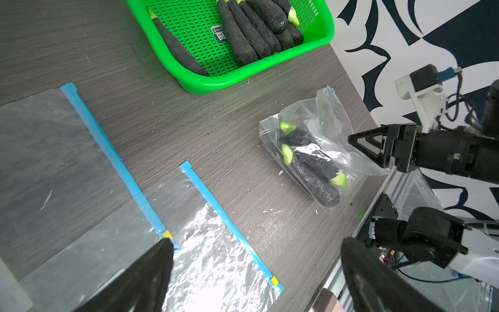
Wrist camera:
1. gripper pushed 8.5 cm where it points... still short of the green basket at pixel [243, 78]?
Yep
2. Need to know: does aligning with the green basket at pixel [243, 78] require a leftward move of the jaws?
Yep
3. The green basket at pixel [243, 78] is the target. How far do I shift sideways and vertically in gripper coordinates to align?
Left 1.5 cm, up 6.1 cm
